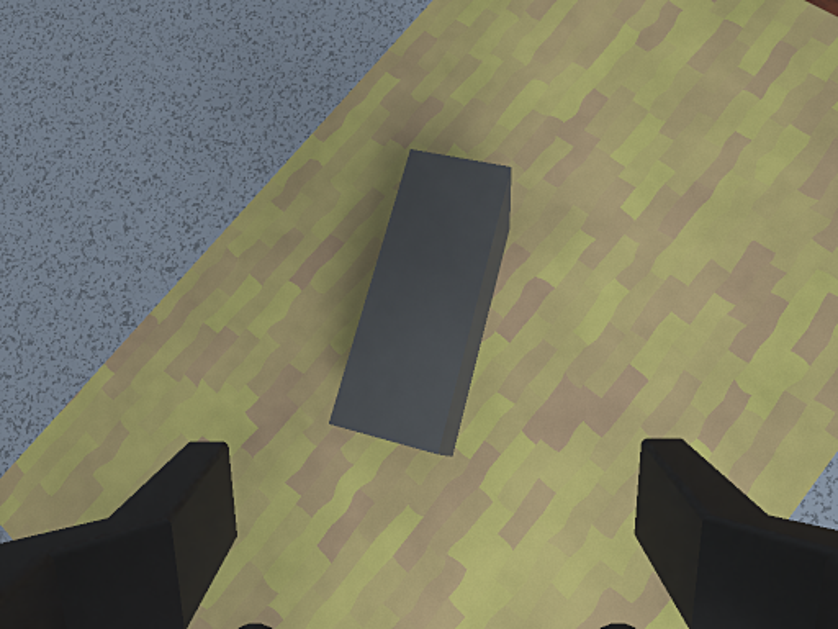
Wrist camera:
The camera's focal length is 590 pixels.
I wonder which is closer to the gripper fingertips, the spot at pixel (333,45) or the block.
The block.

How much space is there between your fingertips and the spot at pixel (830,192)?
34.0 cm.

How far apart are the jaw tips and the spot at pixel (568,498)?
22.7 cm.

